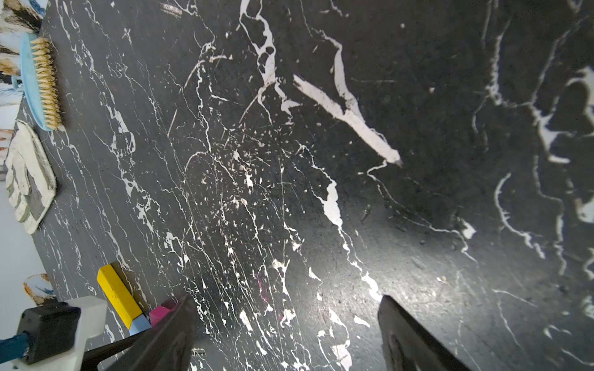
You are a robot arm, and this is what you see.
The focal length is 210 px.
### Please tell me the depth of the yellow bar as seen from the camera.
Roughly 11.4 in.

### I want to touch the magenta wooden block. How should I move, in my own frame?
Left 6.2 in, down 5.9 in, forward 4.0 in.

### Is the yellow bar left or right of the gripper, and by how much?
Left 9.0 in.

